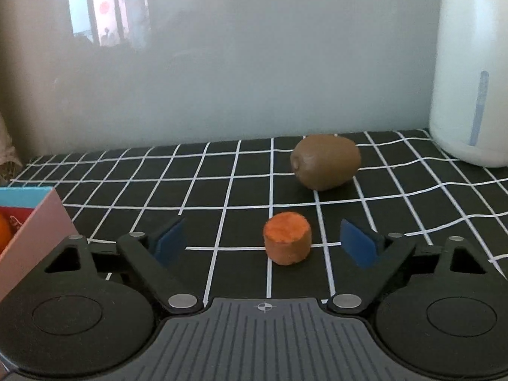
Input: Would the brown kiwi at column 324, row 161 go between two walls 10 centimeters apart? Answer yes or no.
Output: yes
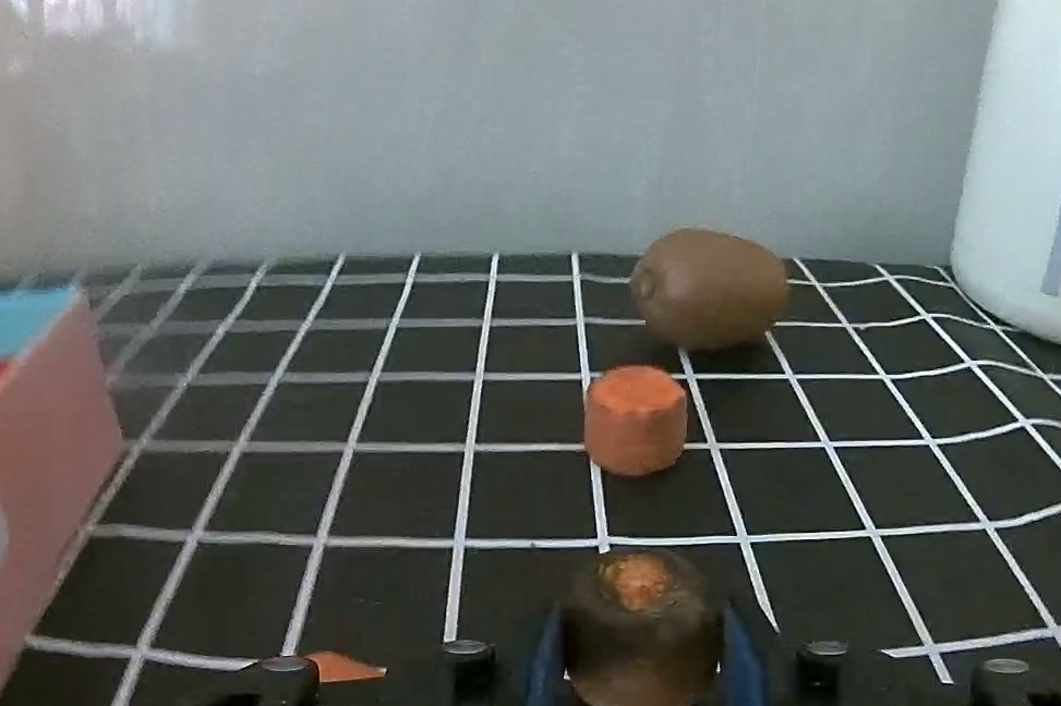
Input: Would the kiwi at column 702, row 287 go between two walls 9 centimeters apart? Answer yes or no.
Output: yes
